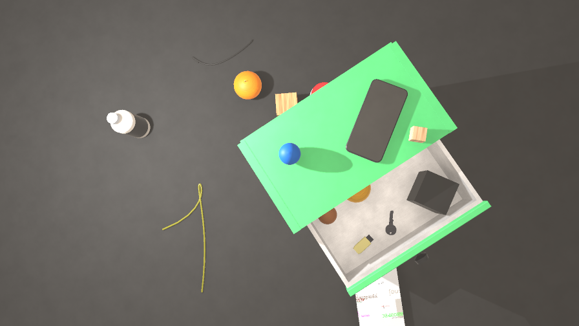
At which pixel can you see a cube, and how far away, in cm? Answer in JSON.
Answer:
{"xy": [418, 134], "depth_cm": 67.3}

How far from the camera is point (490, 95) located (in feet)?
3.728

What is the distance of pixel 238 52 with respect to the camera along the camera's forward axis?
1.198 metres

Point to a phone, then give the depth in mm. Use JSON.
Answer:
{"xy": [377, 120], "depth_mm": 696}

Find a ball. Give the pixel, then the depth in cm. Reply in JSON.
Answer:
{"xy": [289, 153], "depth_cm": 67.2}

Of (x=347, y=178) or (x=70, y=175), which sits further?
(x=70, y=175)

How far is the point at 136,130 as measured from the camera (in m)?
1.133

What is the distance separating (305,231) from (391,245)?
0.400 m

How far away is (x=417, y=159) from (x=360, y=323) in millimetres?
551

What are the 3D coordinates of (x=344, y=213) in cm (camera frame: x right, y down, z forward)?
(11.6, 10.6, 80.1)

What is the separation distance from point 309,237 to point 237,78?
516mm

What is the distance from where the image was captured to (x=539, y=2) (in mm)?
1145

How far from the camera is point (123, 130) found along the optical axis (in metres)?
1.085

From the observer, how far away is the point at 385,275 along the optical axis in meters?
1.094

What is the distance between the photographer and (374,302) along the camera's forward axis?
1091mm

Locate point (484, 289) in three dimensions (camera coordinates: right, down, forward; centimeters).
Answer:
(55.9, 36.2, 109.9)

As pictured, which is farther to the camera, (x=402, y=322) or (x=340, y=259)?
(x=402, y=322)

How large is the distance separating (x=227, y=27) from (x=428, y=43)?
0.625 meters

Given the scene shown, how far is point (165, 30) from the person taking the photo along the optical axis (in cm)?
122.6

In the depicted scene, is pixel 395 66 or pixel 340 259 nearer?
pixel 395 66
